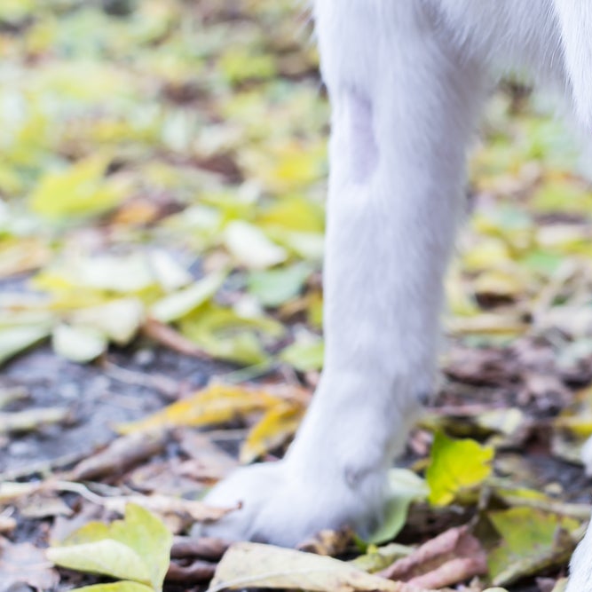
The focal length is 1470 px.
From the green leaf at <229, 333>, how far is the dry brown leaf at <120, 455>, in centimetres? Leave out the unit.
18.5
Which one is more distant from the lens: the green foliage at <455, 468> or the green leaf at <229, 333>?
green leaf
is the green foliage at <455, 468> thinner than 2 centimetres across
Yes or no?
No.
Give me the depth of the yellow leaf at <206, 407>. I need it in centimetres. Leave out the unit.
74.7
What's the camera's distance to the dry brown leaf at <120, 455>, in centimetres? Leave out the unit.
70.3
